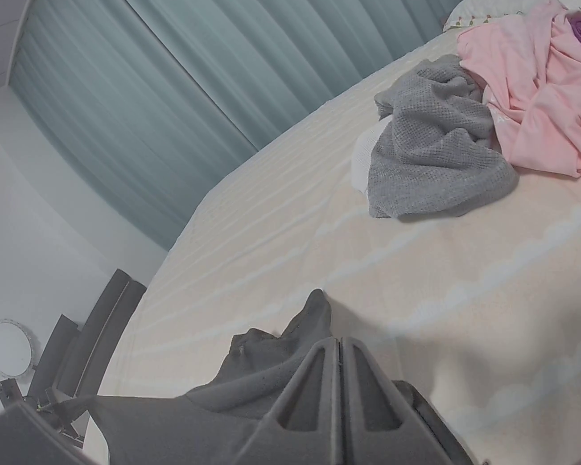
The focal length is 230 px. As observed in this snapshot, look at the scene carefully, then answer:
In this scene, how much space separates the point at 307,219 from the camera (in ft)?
1.13

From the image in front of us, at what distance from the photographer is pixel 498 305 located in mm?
106

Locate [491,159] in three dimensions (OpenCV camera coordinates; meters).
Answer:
(0.155, -0.057, 0.133)

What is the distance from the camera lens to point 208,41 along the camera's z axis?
1.07 m

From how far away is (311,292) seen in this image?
0.756ft

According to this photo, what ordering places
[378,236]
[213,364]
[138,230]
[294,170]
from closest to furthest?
[378,236] < [213,364] < [294,170] < [138,230]

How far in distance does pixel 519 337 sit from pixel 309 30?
142.1 centimetres

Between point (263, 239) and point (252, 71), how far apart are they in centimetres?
120.5

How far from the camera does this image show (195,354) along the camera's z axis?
32.0 cm

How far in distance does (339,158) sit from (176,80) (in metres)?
1.45

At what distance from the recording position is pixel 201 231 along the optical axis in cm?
81.5

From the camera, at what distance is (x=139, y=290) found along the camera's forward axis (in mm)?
2118

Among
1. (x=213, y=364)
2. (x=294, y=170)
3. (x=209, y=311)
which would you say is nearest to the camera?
(x=213, y=364)

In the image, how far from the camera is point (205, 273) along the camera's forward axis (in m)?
0.50

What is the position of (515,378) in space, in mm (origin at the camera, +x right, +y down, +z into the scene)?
(118, 84, 76)

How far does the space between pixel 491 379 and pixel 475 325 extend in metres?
0.04

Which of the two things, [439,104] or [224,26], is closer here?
[439,104]

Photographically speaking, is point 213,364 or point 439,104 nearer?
point 439,104

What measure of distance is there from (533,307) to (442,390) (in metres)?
0.08

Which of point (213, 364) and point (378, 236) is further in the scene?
point (213, 364)

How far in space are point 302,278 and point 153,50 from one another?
1.74 m

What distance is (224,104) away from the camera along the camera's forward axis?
4.319ft

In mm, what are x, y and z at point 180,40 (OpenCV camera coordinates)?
(-708, -1113, 1082)
